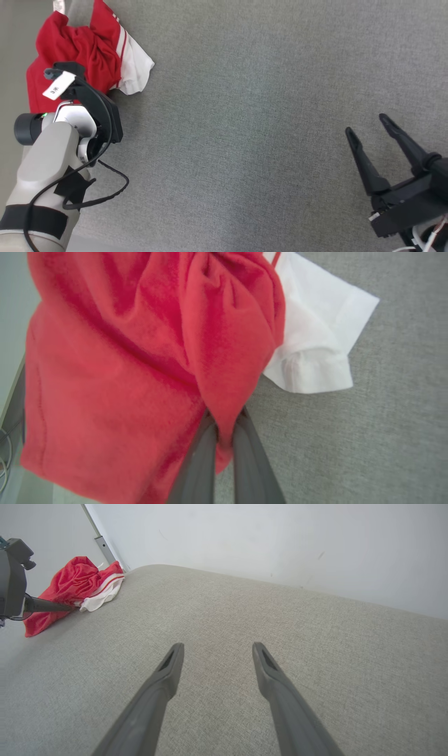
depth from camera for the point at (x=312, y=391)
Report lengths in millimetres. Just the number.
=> 90
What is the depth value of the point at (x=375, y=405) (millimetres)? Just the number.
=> 86
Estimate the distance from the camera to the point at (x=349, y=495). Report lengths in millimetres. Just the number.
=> 83
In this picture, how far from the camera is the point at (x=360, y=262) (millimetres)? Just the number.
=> 101
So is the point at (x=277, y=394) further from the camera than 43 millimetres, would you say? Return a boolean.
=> true
